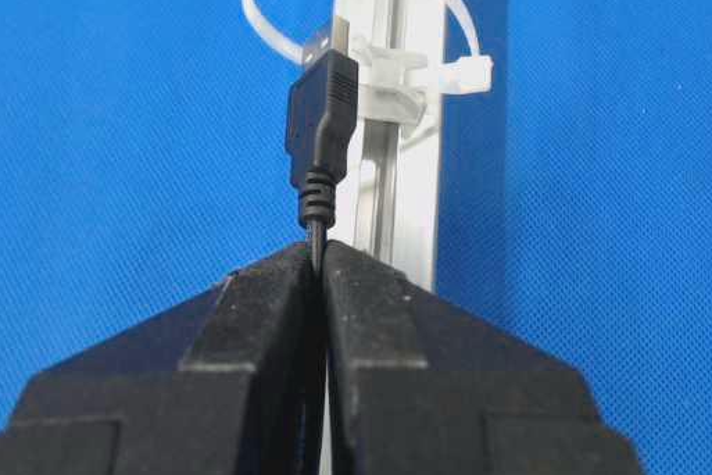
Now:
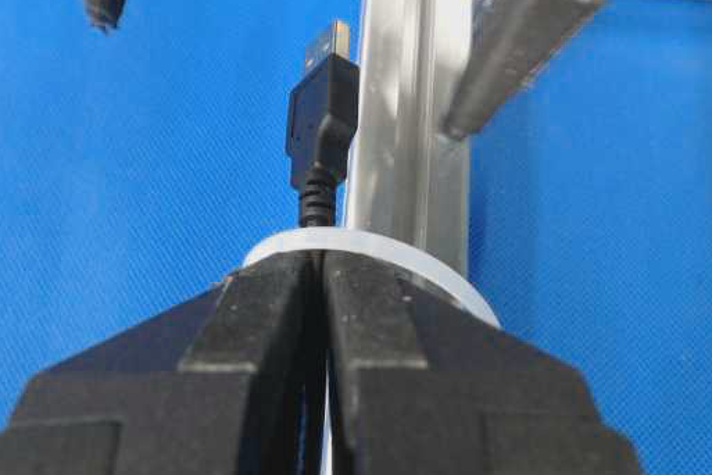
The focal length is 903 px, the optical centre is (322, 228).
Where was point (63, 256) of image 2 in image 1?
[81, 21]
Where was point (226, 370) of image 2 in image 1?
on the gripper
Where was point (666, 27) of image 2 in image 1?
out of view
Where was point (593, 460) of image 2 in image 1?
on the gripper
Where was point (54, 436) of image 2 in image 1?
on the gripper
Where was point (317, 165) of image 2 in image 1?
moved
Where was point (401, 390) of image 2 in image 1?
on the gripper
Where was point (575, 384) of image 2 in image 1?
on the gripper
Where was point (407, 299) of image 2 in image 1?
on the gripper
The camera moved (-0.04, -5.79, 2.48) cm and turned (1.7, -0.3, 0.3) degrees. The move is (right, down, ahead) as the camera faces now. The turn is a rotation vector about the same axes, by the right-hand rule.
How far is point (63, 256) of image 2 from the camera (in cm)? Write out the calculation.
Match in image 1: (81, 21)
Lens distortion: small
Without the rotation = (81, 21) rotated by (-1.7, 0.3, -0.3) degrees = (87, 51)
Parallax in y = 51 − 256 = -205 px
Pixels from centre = 51 − 228 = -177 px
Depth = (focal length × move down − pixels from centre × move ahead) ÷ parallax = (903 × (-5.79) − (-177) × 2.48) ÷ (-205) = (-5228.37 − (-438.96)) ÷ (-205) = -4789.41 ÷ (-205) = 23.4 cm
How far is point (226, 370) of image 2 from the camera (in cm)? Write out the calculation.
Match in image 1: it moves with the camera, so can't triangulate
Depth ≈ 9.8 cm
